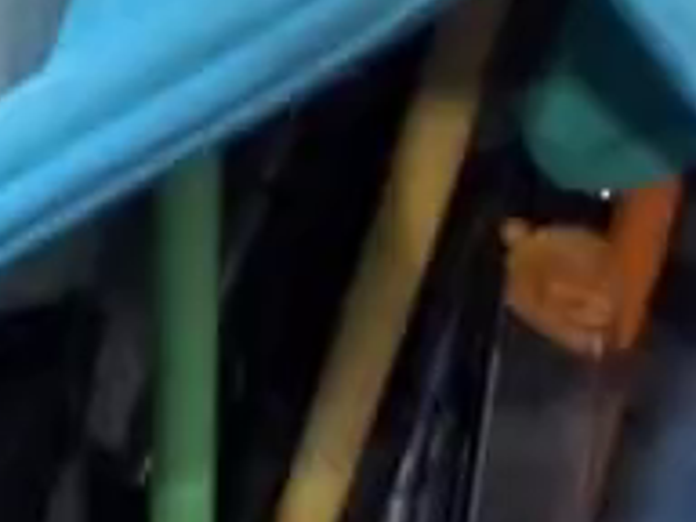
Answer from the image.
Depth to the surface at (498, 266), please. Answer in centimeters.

About 21.5 centimeters

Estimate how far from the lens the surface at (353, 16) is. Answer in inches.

About 6.4 inches

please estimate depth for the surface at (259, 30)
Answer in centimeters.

About 16.3 centimeters

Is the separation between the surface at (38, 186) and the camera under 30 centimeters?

Yes

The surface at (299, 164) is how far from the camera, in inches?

About 8.4 inches

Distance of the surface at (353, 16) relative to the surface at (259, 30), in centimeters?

About 1.2 centimeters

